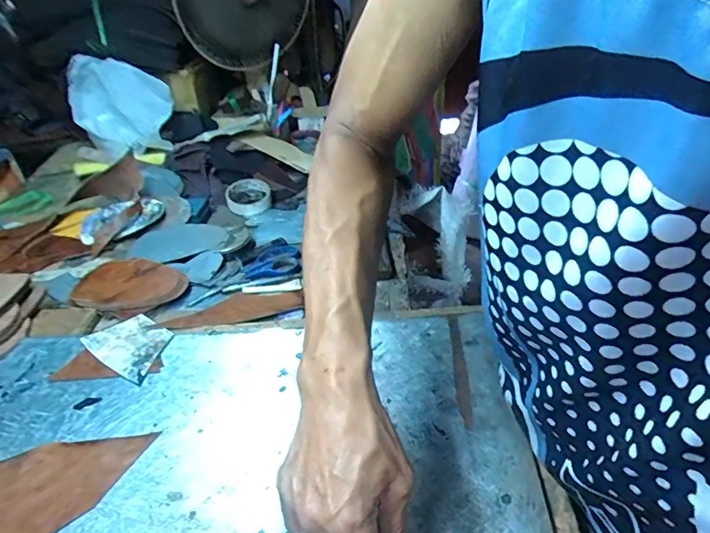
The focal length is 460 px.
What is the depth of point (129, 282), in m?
0.657
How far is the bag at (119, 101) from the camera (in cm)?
107.0
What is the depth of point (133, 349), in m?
0.542
